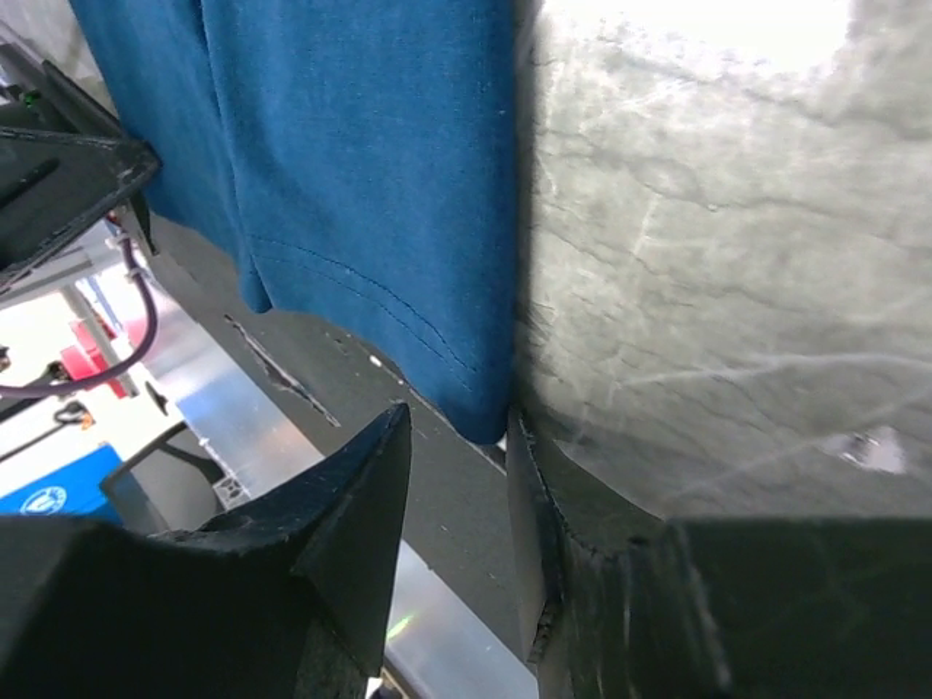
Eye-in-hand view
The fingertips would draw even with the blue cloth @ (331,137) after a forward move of 4.0 centimetres.
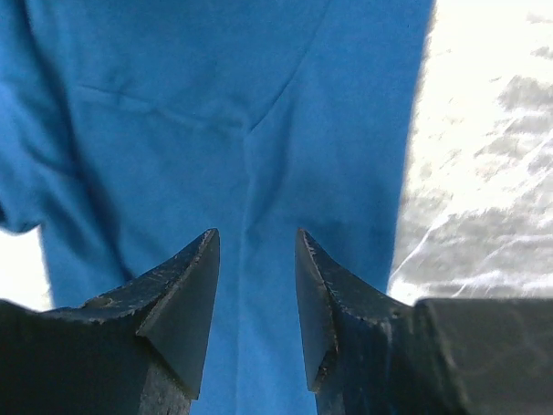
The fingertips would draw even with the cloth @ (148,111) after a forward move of 8.1 centimetres.
